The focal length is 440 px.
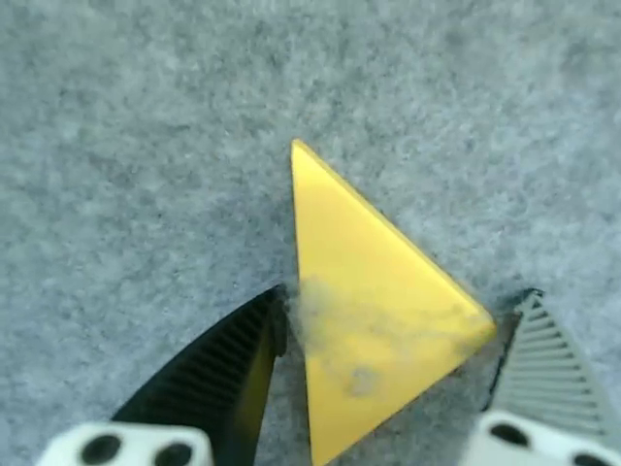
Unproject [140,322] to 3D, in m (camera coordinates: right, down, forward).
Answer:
(-0.043, 0.023, 0.111)

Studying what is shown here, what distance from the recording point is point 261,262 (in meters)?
0.104

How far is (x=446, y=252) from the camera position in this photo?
10.2 centimetres

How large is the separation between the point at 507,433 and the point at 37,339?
0.112 m

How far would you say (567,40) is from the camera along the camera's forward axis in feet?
0.281

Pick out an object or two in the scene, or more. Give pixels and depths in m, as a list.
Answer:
- yellow triangle [374, 321]: 0.103 m

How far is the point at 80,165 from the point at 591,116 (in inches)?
4.29

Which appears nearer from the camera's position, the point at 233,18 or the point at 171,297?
the point at 233,18

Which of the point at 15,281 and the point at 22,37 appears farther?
the point at 15,281

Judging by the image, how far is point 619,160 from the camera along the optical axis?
0.309ft

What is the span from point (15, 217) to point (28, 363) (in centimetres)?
4.3

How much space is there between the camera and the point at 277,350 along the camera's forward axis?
11.2 centimetres

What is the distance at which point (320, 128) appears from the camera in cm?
9.3

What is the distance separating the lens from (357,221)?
9.5 cm

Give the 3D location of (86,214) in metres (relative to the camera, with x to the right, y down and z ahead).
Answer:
(-0.051, -0.004, 0.100)

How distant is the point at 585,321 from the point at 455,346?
0.034 meters

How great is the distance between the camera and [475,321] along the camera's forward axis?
0.102 metres
